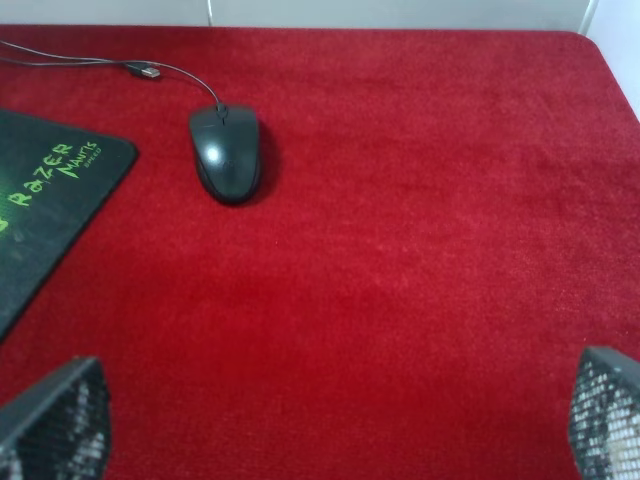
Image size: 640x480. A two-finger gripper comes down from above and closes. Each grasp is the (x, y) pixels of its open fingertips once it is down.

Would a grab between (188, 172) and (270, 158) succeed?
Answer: Yes

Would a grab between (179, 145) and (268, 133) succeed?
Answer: Yes

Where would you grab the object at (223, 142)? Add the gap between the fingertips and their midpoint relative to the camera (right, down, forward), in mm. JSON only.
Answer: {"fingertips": [[179, 159], [273, 151]], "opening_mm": 78, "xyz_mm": [-79, -71, 509]}

